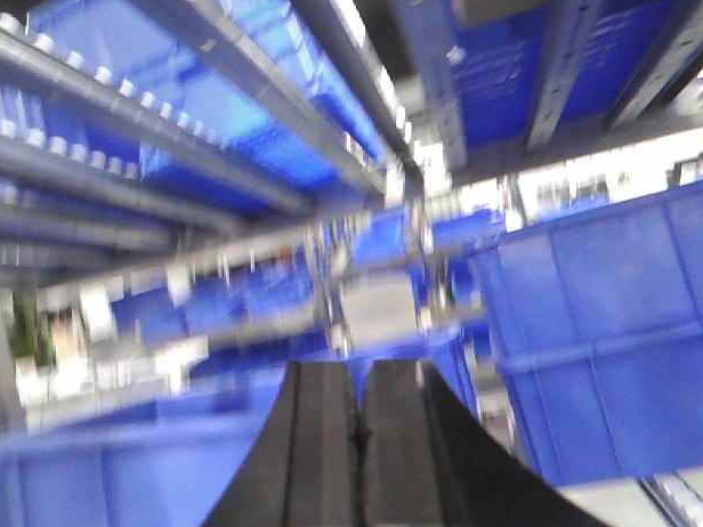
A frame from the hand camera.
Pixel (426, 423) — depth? around 3.7 inches
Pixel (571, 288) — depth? around 27.0 inches
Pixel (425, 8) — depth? around 18.7 inches
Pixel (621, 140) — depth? around 38.0 inches
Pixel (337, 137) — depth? around 31.6 inches
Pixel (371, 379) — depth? around 4.2 inches
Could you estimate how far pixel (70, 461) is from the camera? around 21.6 inches
